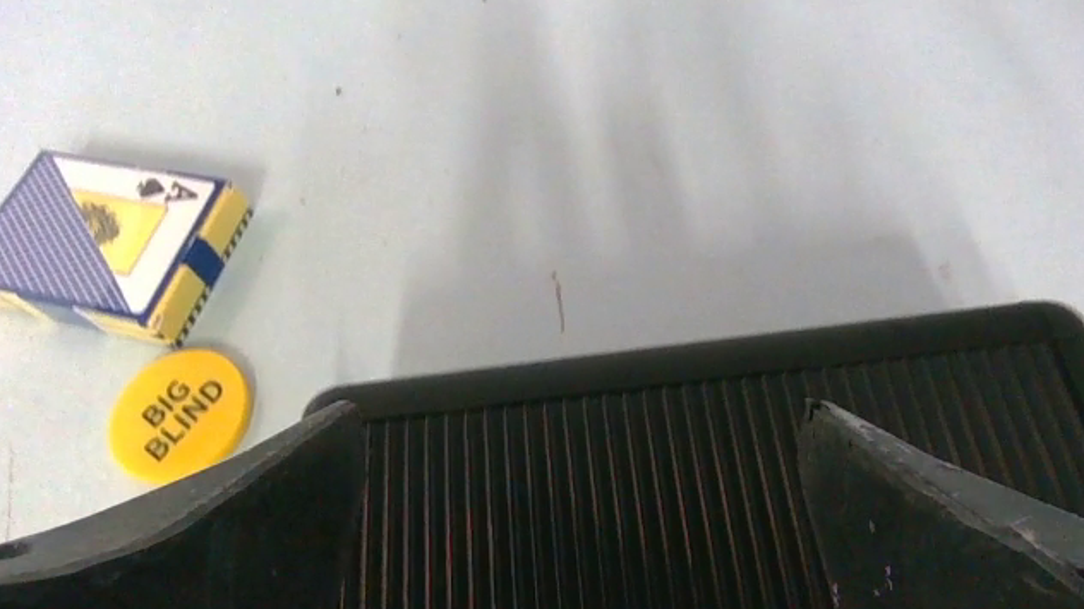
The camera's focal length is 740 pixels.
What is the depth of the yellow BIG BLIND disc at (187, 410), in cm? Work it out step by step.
Actual size ≈ 5.1 cm
Opposite edges: (110, 444), (247, 385)
Size in the image = √((247 − 110)² + (444 − 385)²) = 149 px
Distance = focal length × actual size / size in the image = 740 × 5.1 / 149 = 25.3 cm
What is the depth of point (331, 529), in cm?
12.8
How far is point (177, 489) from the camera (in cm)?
9.7
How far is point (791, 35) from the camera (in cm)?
32.7
